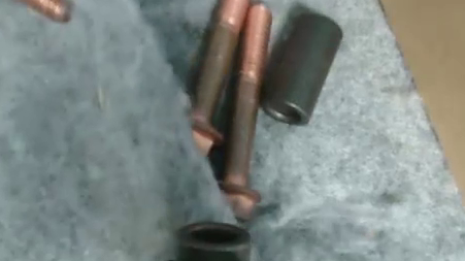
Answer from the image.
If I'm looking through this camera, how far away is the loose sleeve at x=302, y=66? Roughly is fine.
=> Its depth is about 16 centimetres.
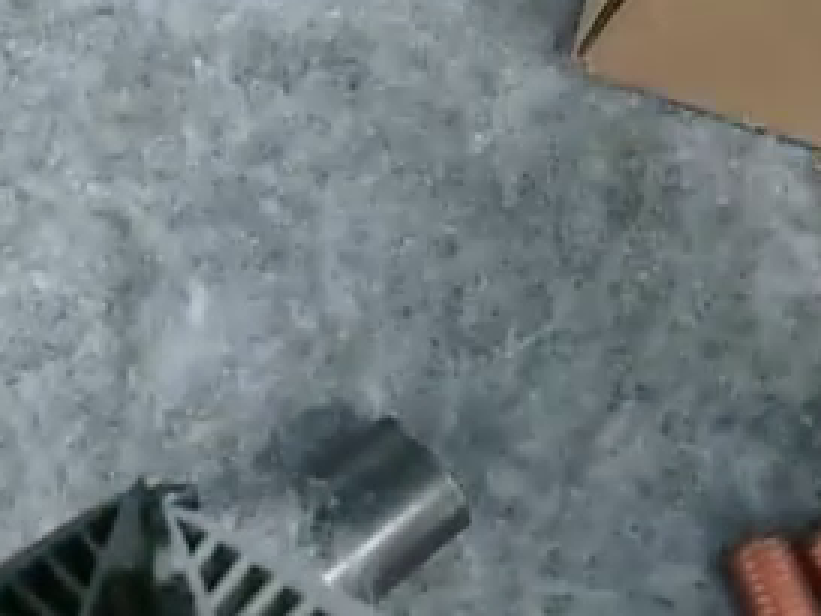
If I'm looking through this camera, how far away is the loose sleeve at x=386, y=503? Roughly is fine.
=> Its depth is about 16 centimetres.
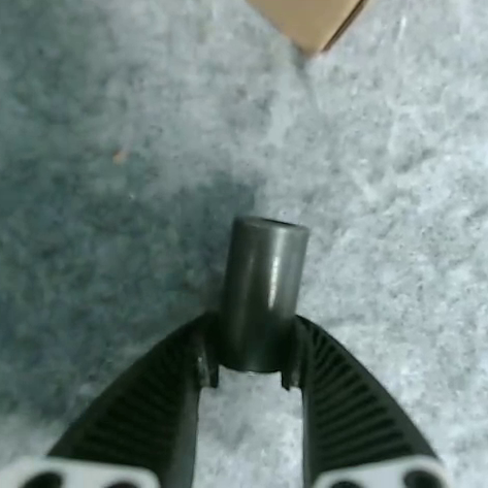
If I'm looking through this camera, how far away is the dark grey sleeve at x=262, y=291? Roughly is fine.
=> Its depth is about 11 centimetres.
